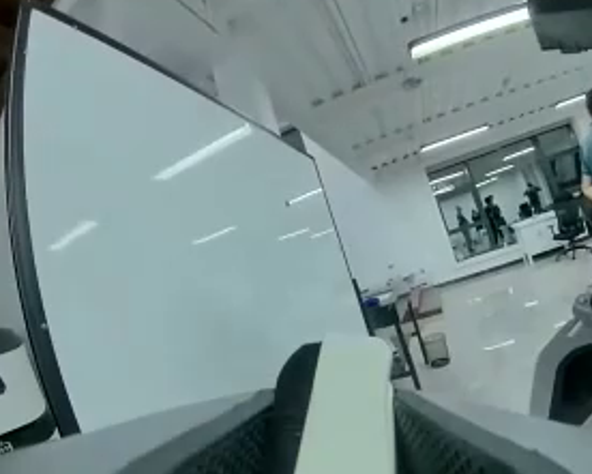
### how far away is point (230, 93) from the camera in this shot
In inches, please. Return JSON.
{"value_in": 71.9}

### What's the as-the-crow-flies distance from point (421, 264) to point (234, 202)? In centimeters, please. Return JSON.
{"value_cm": 405.6}

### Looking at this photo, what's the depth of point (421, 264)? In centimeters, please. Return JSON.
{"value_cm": 429.6}

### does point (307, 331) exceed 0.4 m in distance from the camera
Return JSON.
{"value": true}

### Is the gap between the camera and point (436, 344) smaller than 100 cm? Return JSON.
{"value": false}

